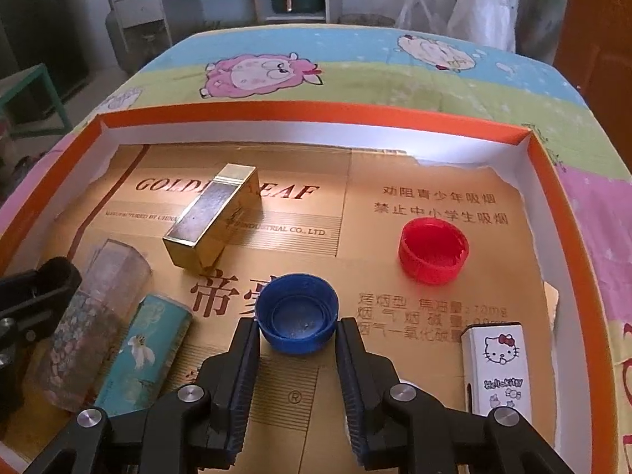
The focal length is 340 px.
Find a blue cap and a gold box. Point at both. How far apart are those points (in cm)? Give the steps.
Blue cap: pixel (298, 306), depth ≈ 13.1 cm
Gold box: pixel (200, 233), depth ≈ 13.9 cm
Difference across the image ≈ 5.0 cm
Depth difference = 13.9 − 13.1 = 0.8 cm
Straight-line distance = √(difference across the image² + depth difference²) = √(5.0² + 0.8²) = 5.1 cm
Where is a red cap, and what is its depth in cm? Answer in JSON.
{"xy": [433, 248], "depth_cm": 14.5}
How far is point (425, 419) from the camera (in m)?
0.063
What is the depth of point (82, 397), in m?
0.110
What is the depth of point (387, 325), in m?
0.130
